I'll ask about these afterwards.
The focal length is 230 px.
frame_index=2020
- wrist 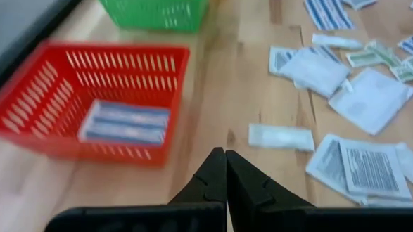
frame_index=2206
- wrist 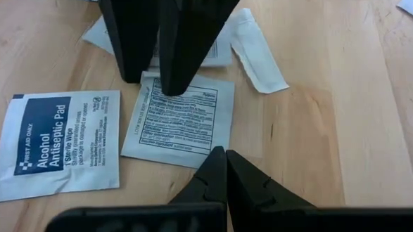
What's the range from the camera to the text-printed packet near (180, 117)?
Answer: 4.5 inches
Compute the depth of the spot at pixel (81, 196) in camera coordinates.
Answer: 3.7 inches
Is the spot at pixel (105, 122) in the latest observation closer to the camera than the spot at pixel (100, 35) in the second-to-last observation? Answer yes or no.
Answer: yes
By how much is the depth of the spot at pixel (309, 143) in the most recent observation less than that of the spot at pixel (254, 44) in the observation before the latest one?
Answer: 7.3 inches
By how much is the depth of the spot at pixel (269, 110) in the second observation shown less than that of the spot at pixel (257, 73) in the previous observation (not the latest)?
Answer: 5.8 inches
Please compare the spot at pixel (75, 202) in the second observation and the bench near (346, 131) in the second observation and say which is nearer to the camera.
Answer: the spot at pixel (75, 202) in the second observation
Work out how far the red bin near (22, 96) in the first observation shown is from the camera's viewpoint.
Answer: 8.0 inches
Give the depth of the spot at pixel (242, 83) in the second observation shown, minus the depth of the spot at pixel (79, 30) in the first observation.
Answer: -8.4 inches
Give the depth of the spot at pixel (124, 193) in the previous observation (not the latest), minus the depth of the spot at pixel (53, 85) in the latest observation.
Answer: 3.2 inches
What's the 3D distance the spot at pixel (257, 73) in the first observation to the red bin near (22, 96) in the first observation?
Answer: 9.5 inches
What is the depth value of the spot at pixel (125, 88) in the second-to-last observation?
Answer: 10.1 inches
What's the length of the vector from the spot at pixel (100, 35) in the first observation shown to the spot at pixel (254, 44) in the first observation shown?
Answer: 8.7 inches
